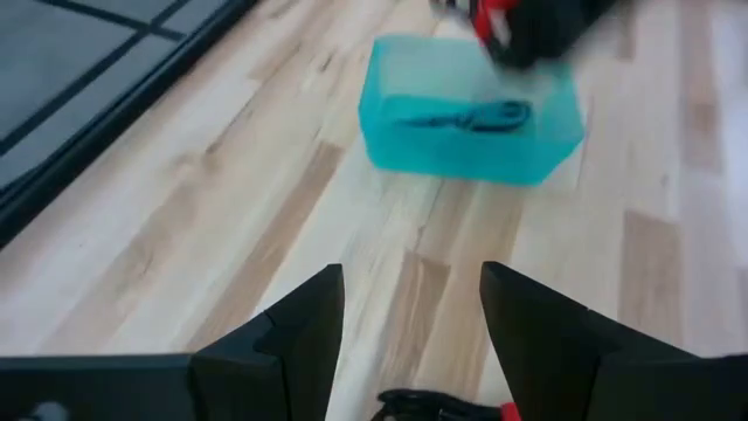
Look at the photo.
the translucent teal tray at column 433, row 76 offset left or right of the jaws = Right: 4.7 cm.
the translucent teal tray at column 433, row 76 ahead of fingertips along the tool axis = 32.9 cm.
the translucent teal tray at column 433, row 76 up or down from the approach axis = Up.
